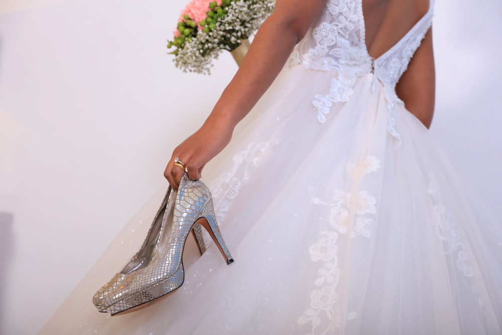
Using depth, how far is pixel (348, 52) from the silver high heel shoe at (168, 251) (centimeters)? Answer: approx. 46.9 centimeters
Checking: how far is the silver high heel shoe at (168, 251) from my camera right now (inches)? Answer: approx. 32.9 inches
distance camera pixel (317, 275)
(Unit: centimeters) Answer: approx. 83.2 centimeters
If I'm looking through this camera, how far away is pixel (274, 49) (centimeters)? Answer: approx. 90.8 centimeters
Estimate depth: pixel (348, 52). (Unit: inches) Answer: approx. 40.8 inches
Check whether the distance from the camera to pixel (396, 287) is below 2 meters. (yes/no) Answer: yes
